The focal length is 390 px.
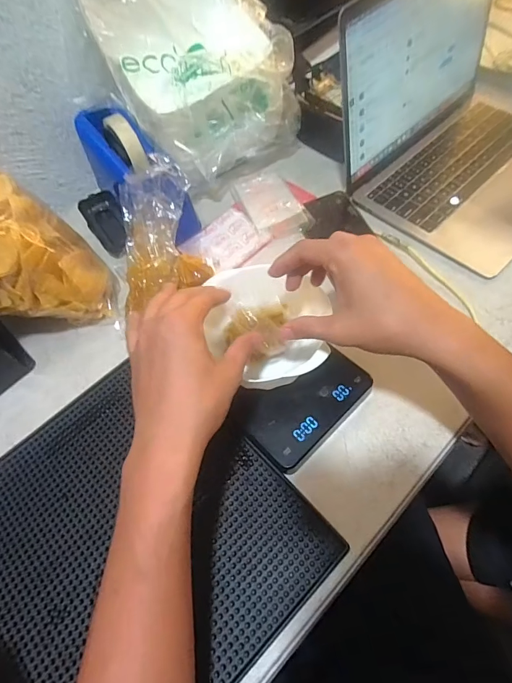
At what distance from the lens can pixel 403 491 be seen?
0.345 meters

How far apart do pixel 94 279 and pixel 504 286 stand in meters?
0.474

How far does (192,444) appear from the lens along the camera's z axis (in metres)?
0.250

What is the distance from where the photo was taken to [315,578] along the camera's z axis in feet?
1.043

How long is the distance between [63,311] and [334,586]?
385 mm

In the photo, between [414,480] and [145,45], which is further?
[145,45]

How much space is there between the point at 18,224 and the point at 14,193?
40 mm

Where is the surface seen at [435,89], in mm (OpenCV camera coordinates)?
(255, -358, 548)

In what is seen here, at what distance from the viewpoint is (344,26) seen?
388 millimetres

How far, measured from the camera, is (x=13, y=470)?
1.276 feet

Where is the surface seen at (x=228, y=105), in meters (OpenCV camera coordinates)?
(-0.036, -0.312, 0.511)

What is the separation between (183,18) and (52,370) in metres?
0.463

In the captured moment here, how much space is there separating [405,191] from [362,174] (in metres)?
0.064

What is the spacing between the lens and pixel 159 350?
0.875ft

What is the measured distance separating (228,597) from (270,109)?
56.2 cm

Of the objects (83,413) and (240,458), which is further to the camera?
(83,413)

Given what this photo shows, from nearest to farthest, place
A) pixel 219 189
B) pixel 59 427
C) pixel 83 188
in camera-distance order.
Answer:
pixel 59 427, pixel 219 189, pixel 83 188

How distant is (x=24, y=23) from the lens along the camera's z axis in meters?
0.449

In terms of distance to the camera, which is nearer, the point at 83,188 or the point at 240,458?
the point at 240,458

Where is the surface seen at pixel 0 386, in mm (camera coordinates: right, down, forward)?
(-287, 50, 433)

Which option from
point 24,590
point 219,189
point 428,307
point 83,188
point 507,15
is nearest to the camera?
point 428,307

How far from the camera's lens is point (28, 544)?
0.355 metres

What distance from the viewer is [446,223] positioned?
1.630 ft
